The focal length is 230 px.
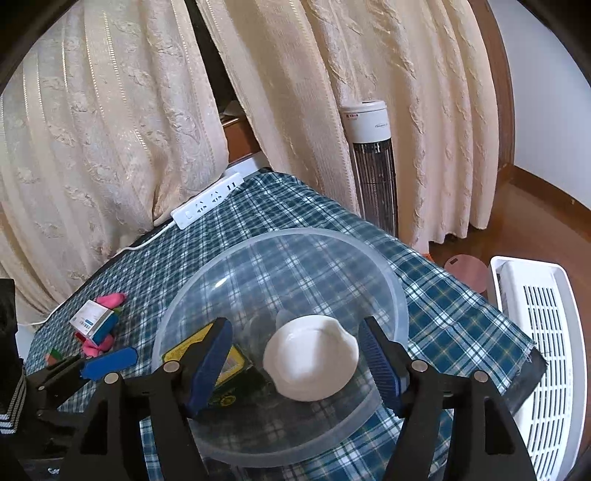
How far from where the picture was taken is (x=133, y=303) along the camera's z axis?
0.308 meters

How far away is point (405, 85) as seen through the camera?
1.592 feet

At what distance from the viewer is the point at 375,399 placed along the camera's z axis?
10.3cm

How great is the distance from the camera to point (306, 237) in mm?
237

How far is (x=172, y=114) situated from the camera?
0.317 m

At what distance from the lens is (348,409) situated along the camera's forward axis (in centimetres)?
12.9

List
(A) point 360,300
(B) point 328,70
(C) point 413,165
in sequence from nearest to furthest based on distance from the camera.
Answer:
(A) point 360,300 < (B) point 328,70 < (C) point 413,165

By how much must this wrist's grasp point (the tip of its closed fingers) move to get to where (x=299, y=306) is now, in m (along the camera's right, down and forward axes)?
(0.001, 0.007, 0.083)

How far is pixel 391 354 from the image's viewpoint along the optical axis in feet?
0.274

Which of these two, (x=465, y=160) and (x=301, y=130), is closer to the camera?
(x=301, y=130)

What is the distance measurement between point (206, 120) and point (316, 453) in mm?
523

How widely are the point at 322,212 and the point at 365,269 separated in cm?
13.1

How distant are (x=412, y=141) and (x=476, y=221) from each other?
0.792m

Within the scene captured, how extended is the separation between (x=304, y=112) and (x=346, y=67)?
0.219 meters

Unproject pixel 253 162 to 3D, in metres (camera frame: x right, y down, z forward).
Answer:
(-0.121, -0.273, 0.584)

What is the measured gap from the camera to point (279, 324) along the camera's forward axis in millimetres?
201

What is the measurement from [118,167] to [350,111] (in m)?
0.548

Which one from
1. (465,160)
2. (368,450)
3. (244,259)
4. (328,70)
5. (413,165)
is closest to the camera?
(368,450)

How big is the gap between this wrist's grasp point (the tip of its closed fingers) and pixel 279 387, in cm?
4.9

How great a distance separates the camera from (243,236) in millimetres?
337

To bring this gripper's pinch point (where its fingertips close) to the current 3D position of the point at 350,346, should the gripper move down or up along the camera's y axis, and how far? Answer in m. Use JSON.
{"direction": "down", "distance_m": 0.021}

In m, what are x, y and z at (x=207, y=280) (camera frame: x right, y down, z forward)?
(-0.104, 0.023, 0.247)

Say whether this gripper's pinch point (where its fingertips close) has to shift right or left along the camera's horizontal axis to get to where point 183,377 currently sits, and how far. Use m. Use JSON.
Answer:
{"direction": "left", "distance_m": 0.044}

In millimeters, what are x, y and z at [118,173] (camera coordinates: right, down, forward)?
(-402, -195, 365)

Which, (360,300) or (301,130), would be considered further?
(301,130)

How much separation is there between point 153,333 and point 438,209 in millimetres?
1139

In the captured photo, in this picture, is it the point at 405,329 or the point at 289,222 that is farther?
the point at 289,222
